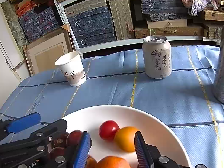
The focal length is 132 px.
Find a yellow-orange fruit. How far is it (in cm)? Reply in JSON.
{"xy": [125, 138], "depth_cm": 16.9}
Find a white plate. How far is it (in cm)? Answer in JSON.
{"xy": [154, 122], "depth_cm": 17.8}
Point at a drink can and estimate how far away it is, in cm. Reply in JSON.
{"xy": [157, 57], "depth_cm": 25.0}
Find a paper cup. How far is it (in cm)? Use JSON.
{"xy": [72, 71], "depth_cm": 32.8}
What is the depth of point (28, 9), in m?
0.951
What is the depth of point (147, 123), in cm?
18.6
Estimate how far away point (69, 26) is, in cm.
101.0
